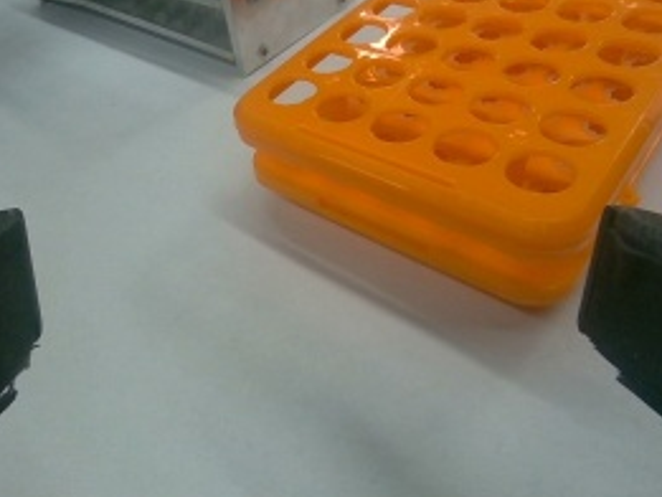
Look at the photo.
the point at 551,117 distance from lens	17.6 cm
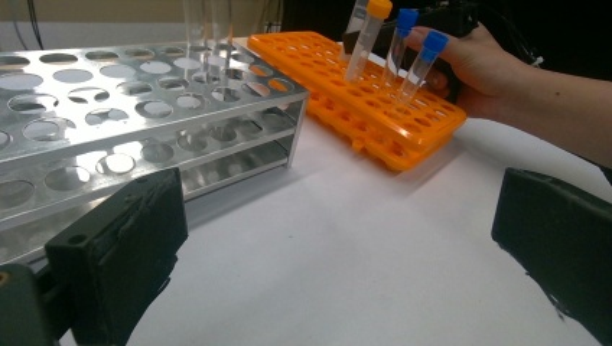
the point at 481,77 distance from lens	32.3 cm
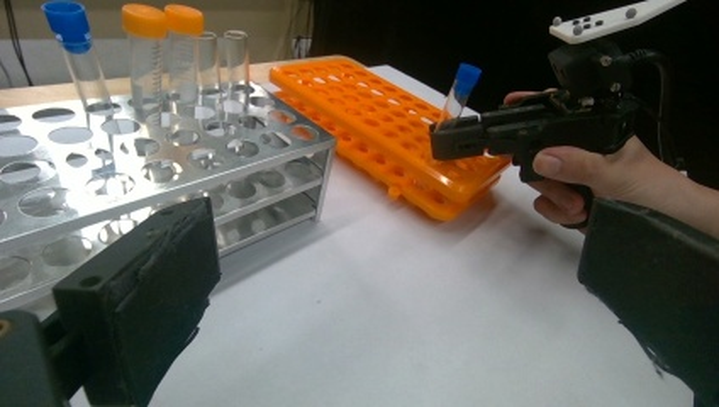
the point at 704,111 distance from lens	80.3 cm
